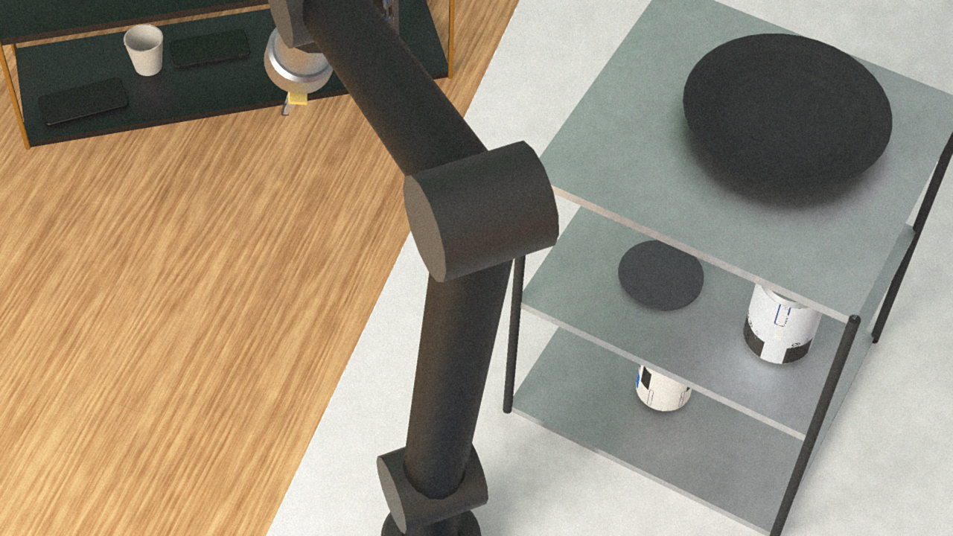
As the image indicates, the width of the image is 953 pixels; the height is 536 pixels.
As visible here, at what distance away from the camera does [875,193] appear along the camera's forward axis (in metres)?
1.623

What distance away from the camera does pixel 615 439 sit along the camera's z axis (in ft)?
6.361

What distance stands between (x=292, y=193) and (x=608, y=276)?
1320 millimetres

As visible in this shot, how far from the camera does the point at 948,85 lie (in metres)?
2.315

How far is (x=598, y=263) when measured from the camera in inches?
71.93

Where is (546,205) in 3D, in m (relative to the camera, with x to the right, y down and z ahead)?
(0.051, -0.047, 1.221)

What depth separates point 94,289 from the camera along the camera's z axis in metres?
2.893

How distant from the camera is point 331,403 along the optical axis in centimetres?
197.1

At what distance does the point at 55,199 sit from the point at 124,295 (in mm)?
264

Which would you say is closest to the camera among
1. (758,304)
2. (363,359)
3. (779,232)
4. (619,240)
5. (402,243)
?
(779,232)

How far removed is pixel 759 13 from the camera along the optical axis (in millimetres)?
2390

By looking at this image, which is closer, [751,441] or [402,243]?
[751,441]

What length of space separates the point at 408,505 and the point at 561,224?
0.579 m

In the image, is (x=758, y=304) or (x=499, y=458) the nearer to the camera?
(x=758, y=304)

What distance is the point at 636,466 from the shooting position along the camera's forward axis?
191.8 centimetres

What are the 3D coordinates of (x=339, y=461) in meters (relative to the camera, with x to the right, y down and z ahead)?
(-0.160, 0.226, 1.923)

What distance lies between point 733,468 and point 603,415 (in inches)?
6.47
